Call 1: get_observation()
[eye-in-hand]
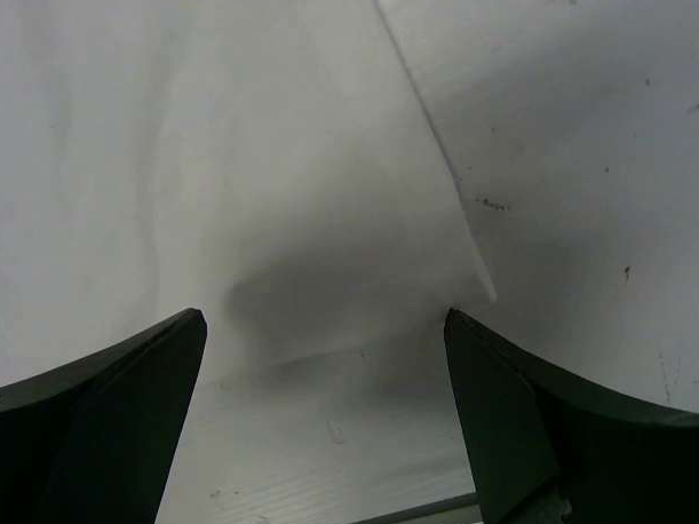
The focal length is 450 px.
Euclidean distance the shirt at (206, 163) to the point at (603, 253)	136 millimeters.
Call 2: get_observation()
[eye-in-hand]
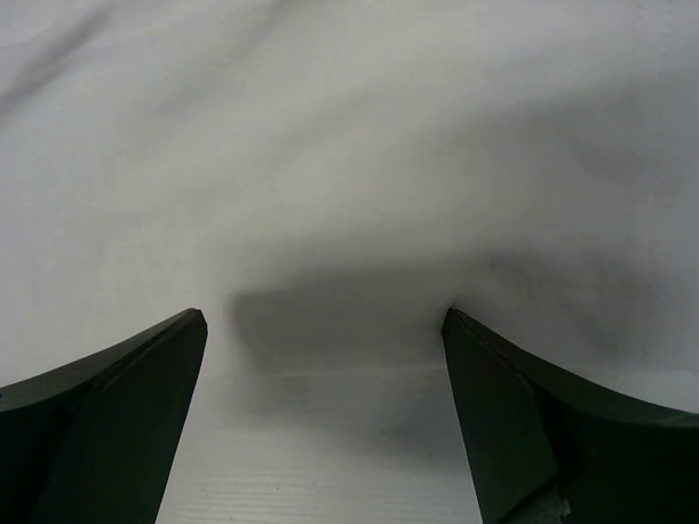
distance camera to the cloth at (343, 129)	137 millimeters.
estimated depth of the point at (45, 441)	69 millimeters.
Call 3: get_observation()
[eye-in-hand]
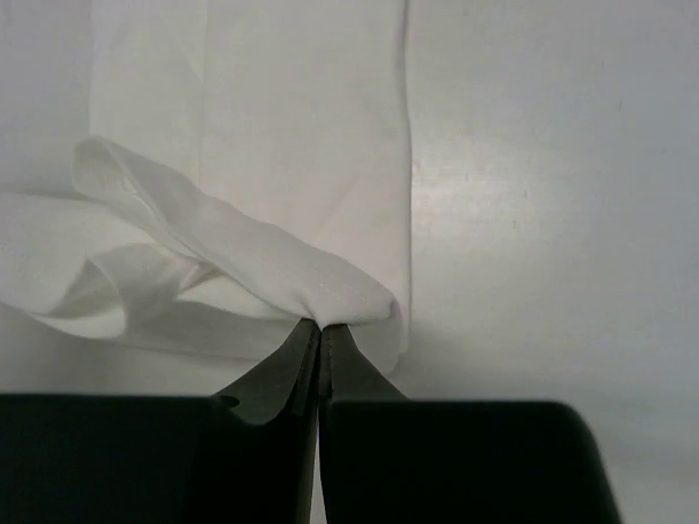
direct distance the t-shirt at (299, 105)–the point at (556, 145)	145 millimeters.
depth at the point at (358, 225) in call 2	146 millimeters.
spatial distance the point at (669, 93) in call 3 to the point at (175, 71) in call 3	281 millimeters.
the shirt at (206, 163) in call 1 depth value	149 millimeters.
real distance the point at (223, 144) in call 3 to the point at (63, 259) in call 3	117 millimeters.
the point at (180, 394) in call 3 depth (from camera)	276 millimeters.
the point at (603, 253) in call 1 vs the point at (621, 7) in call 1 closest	The point at (621, 7) in call 1.
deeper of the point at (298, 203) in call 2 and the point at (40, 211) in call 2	The point at (40, 211) in call 2.
